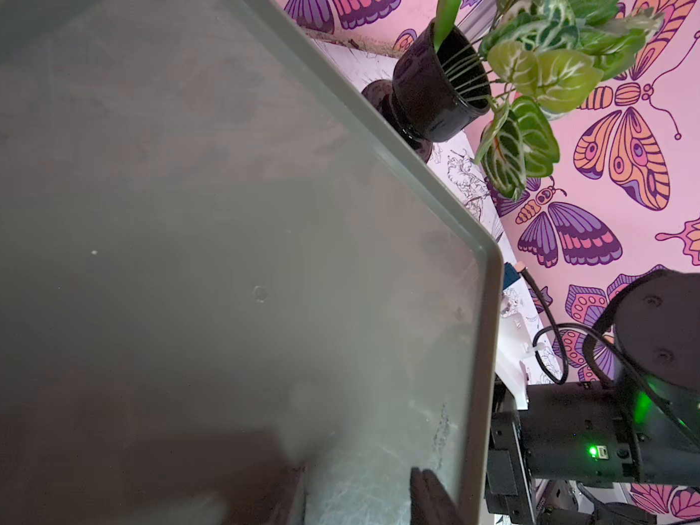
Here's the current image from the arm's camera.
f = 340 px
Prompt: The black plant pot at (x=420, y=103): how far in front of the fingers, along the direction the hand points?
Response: 30.1 centimeters.

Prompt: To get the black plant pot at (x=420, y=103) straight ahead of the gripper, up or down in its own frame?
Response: You'd move up.

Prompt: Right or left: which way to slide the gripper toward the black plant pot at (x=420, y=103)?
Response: Right, no doubt.

